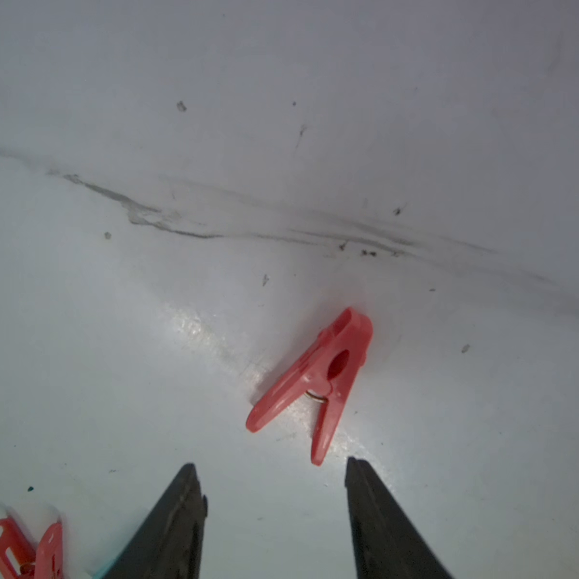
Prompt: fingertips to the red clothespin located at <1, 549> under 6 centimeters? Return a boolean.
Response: False

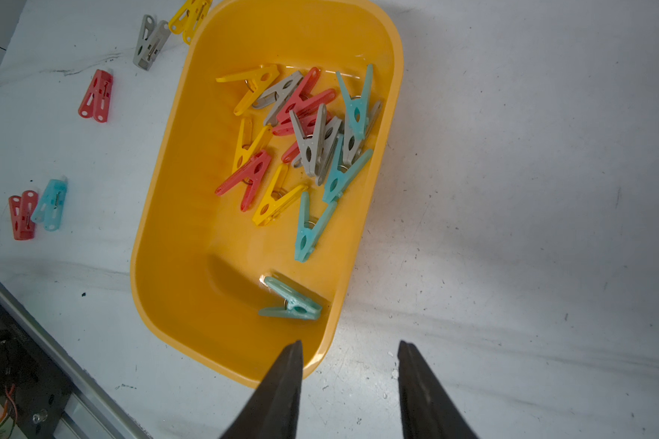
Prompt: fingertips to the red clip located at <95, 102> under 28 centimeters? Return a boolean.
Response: False

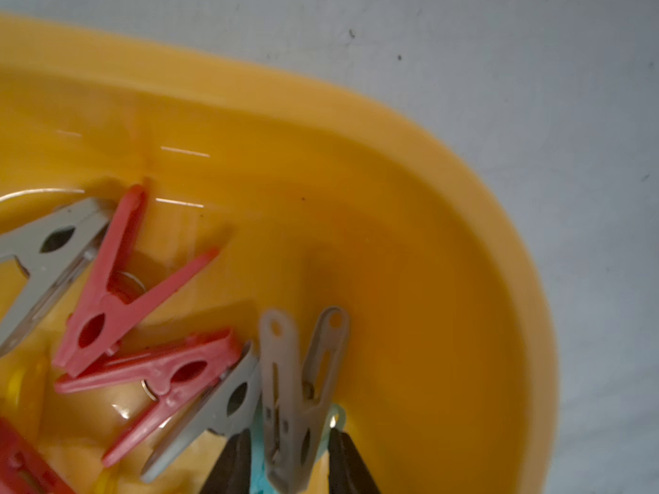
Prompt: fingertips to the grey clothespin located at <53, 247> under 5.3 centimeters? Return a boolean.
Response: False

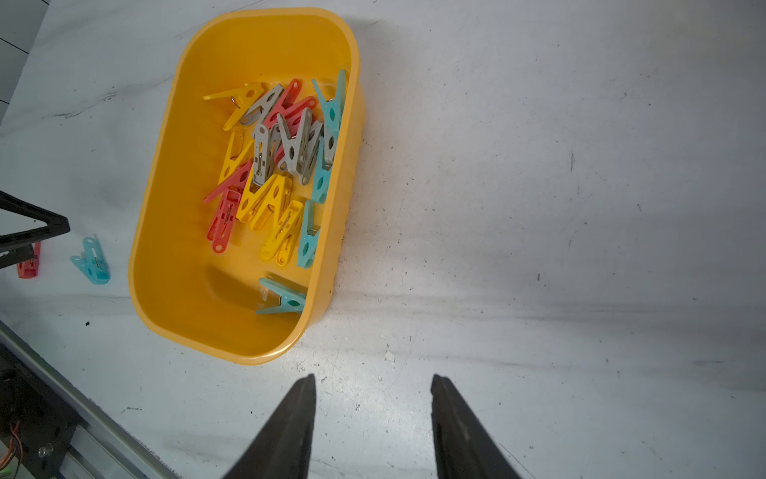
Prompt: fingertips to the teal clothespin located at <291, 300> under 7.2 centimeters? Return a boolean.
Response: False

